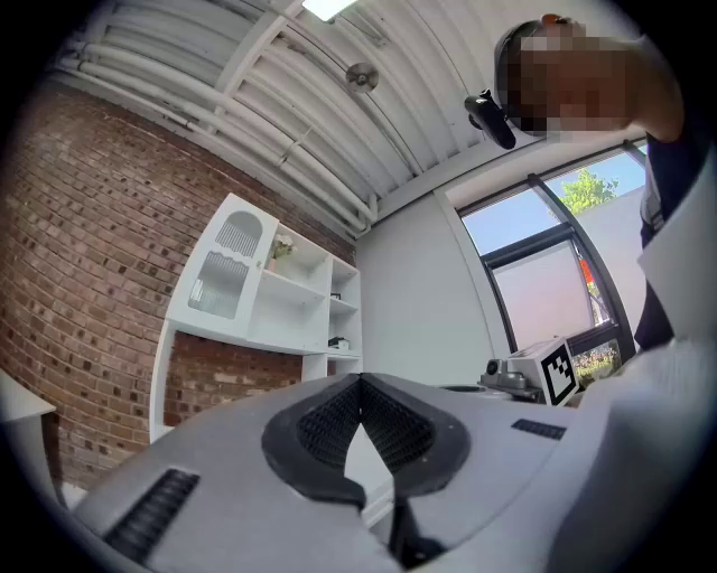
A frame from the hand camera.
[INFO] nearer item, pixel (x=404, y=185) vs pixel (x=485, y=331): Pixel (x=485, y=331).
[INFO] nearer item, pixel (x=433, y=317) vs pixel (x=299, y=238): Pixel (x=299, y=238).
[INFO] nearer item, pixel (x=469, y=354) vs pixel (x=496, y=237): Pixel (x=469, y=354).
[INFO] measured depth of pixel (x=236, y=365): 746 millimetres.
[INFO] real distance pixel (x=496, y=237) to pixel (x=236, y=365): 2218 millimetres.
